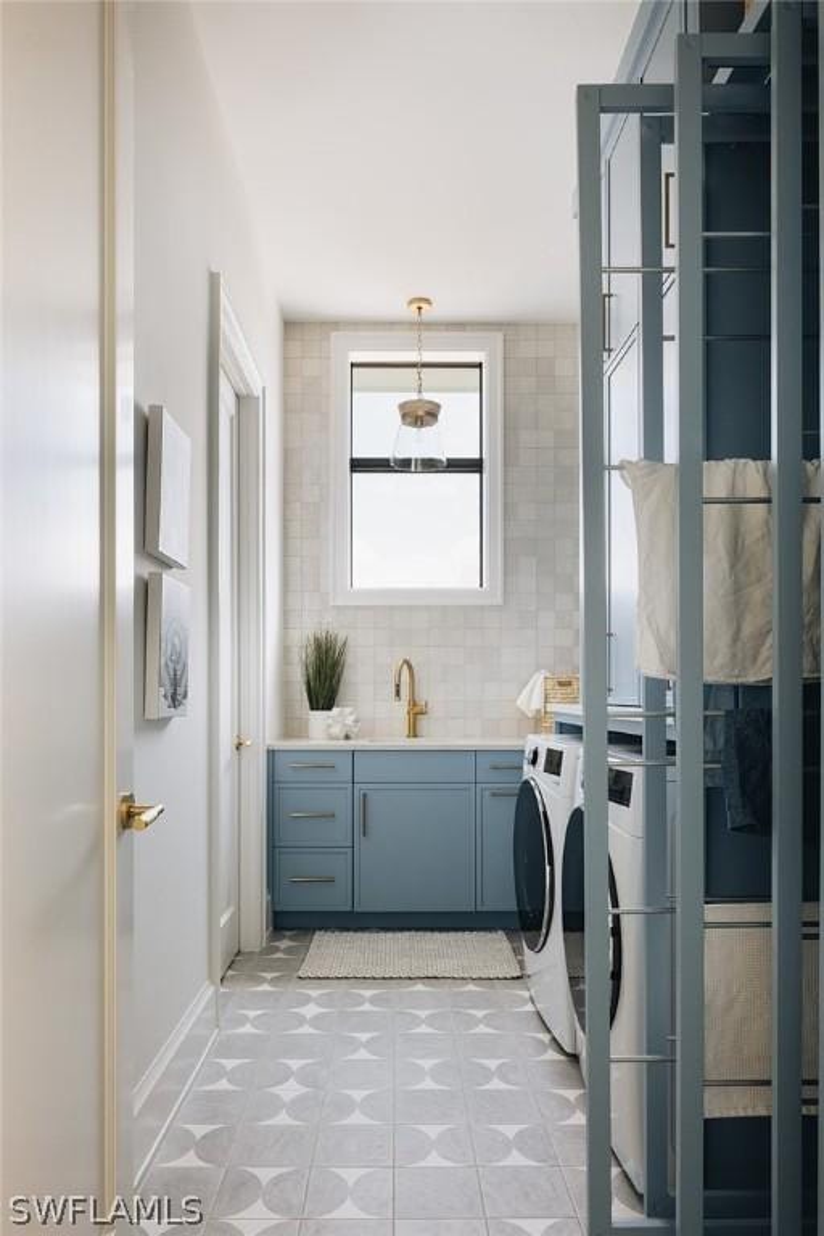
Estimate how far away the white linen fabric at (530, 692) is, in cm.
472.7
